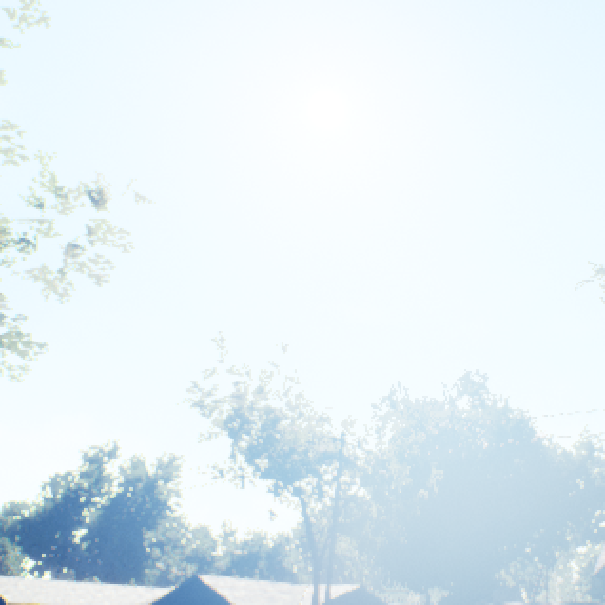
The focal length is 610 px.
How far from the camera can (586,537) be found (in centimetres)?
5728

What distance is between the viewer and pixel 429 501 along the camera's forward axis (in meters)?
61.9

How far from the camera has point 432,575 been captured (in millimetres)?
57858

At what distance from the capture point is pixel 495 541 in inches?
2304

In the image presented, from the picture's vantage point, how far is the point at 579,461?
191 feet

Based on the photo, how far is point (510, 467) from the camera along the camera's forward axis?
6150 cm

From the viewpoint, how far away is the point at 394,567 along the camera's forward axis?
57286mm

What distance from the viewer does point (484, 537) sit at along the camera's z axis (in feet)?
190
